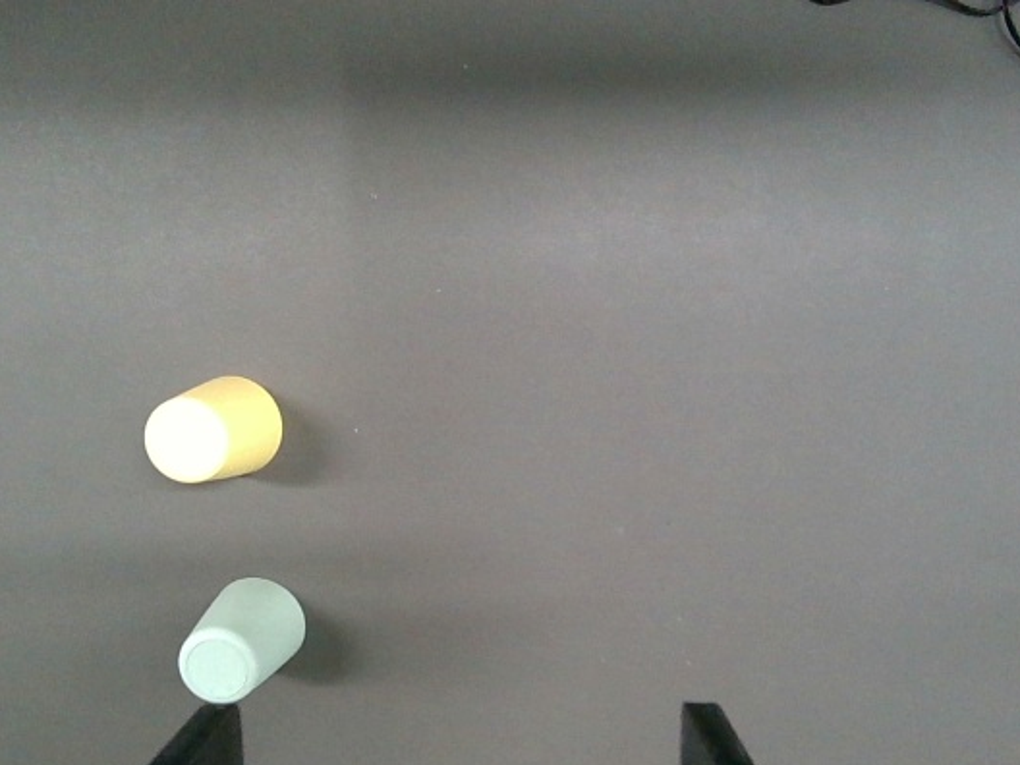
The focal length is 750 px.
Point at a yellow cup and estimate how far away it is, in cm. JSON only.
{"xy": [223, 429], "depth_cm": 49.4}
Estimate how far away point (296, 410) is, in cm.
56.9
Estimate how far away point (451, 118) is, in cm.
52.8
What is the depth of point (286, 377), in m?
0.56
